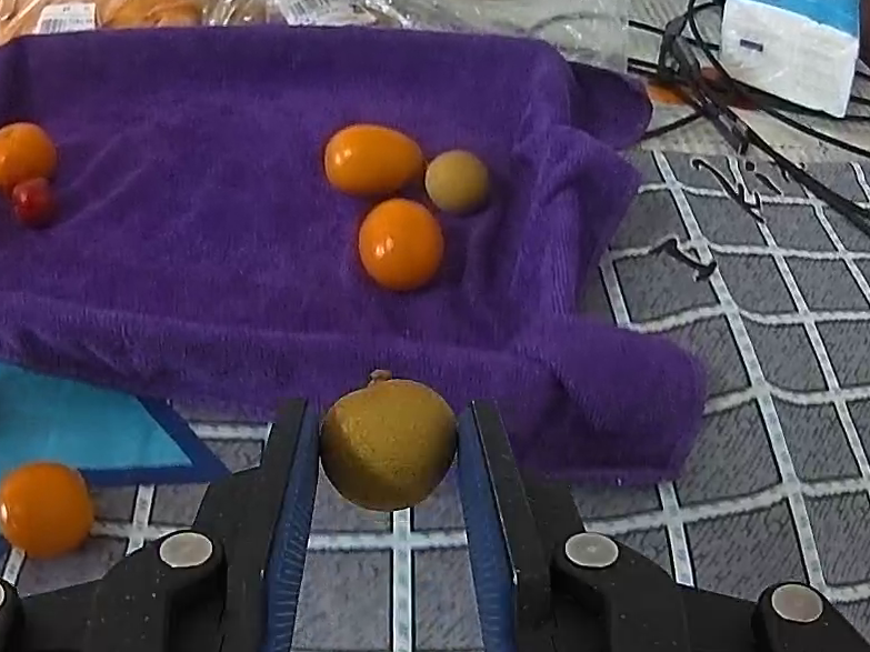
Input: Taking depth into account, what's the distance between the brownish fruit seen at (456, 181) and the small yellow-brown fruit seen at (388, 448)?
Output: 180 millimetres
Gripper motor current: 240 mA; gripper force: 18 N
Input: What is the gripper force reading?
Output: 18 N
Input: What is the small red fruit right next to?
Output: An orange fruit
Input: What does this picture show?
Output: A gripper holds a round brownish fruit above a grey checked cloth, with a purple towel and other small fruits in front of it.
Input: Let me know the depth of the brownish fruit seen at (456, 181).
Output: 281 millimetres
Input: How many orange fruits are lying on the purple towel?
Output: Three
Input: width of the small yellow-brown fruit seen at (388, 448)?
Output: 25 millimetres
